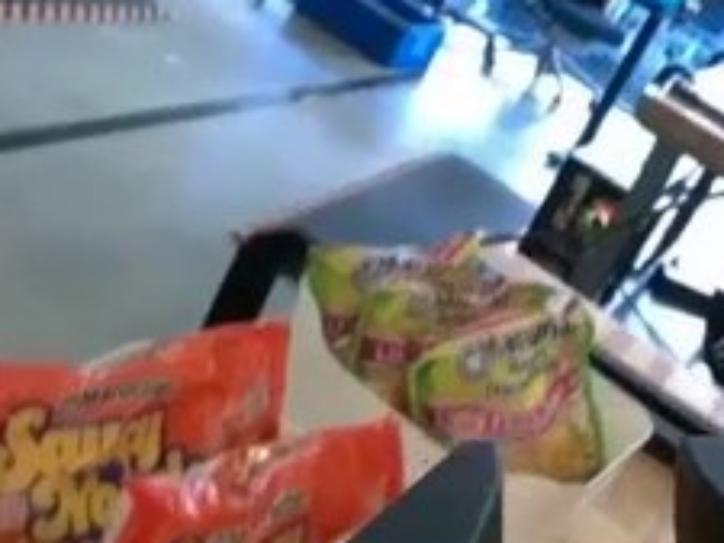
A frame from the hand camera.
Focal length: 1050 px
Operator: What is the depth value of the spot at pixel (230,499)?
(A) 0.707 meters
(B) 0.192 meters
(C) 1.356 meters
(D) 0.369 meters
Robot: (D)
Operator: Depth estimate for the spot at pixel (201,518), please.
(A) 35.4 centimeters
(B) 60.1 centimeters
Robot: (A)
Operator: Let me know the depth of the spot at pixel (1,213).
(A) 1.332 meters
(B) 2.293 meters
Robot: (B)
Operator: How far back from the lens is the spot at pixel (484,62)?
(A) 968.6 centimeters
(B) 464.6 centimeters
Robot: (B)
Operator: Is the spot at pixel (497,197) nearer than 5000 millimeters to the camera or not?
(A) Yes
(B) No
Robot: (A)
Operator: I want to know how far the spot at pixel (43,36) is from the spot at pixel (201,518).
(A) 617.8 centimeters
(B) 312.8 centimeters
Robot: (B)
